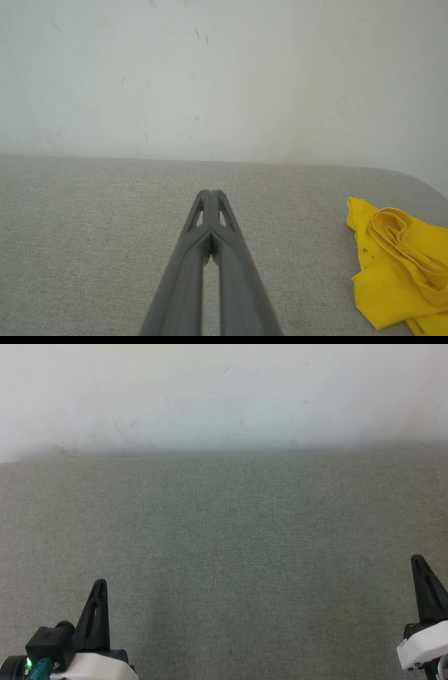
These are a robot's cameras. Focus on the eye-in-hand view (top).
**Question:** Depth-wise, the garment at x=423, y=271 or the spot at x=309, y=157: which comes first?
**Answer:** garment at x=423, y=271

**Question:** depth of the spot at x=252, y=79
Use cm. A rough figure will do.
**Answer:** 46

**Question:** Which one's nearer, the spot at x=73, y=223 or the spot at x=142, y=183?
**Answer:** spot at x=73, y=223

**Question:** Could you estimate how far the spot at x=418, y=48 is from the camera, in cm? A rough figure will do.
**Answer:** 41

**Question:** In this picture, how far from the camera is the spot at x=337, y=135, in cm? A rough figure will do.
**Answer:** 51

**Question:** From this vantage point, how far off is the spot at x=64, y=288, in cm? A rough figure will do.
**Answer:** 20

